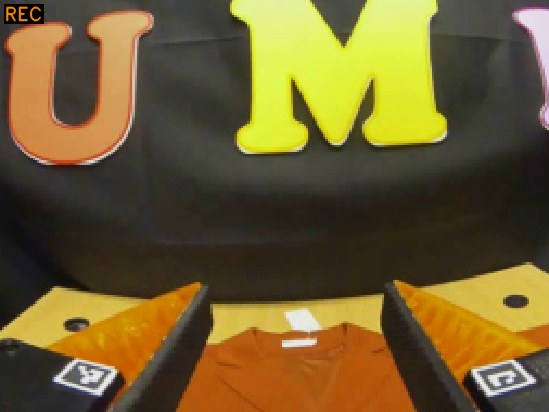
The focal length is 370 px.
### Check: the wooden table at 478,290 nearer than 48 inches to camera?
Yes.

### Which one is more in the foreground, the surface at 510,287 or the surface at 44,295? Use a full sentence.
Of the surface at 510,287 and the surface at 44,295, nearest the camera position is the surface at 510,287.

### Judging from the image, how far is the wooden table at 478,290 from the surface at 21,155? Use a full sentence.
Measured point to point, the wooden table at 478,290 and the surface at 21,155 are 35.9 inches apart.

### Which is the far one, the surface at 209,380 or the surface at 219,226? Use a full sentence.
Seen from the camera, of the surface at 209,380 and the surface at 219,226 the further one is the surface at 219,226.

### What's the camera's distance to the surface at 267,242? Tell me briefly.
The camera depth at the surface at 267,242 is 24.0 inches.

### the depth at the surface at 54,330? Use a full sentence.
In this image, the depth of the surface at 54,330 is roughly 22.0 inches.

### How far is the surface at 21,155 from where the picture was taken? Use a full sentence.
The surface at 21,155 appears at a camera distance of 21.3 inches.

